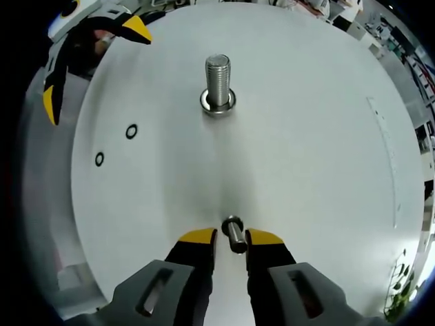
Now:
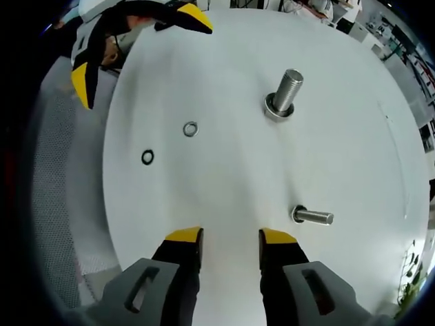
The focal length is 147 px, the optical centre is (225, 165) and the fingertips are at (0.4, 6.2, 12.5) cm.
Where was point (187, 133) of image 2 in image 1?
[129, 135]
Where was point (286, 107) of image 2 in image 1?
[224, 100]
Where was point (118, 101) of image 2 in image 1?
[87, 107]
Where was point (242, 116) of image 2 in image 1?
[180, 115]
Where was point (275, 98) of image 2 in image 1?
[210, 92]
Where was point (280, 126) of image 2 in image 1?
[222, 123]
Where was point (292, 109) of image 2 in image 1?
[233, 102]
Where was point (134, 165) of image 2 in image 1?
[91, 166]
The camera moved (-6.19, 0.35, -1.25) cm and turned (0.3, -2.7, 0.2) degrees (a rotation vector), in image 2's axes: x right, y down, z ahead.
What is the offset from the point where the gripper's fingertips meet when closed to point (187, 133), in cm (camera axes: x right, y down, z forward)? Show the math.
Match in image 1: (129, 135)
Lens distortion: too large to triangulate
Depth by eye ~ 16.2 cm
Right of the camera ~ -4.3 cm
Down from the camera ~ -3.7 cm
From the fingertips = (right, down, depth) - fingertips = (-4.3, -3.7, 16.2) - (0.4, 6.2, 12.5) = (-4.7, -9.9, 3.7) cm
Would closing now pinch that exact spot? no
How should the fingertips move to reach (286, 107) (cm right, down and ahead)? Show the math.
Match in image 1: (224, 100)
Lens distortion: too large to triangulate
Depth by eye ~ 13.9 cm
Right of the camera ~ 6.6 cm
Down from the camera ~ -6.3 cm
From the fingertips = (right, down, depth) - fingertips = (6.6, -6.3, 13.9) - (0.4, 6.2, 12.5) = (6.2, -12.5, 1.4) cm
Would closing now pinch that exact spot? no
